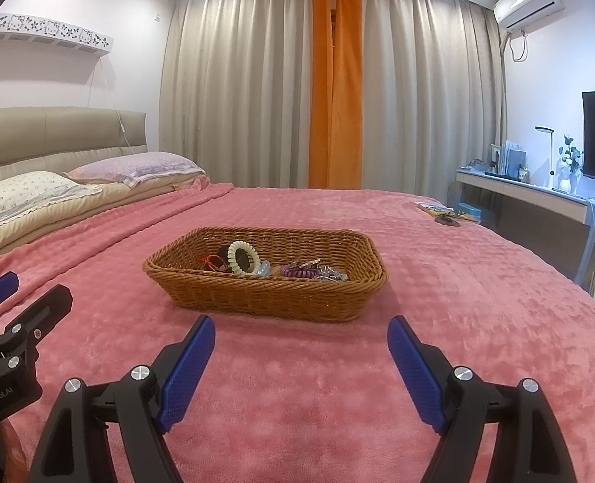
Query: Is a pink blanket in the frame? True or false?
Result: true
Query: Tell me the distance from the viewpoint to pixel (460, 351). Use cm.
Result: 21.9
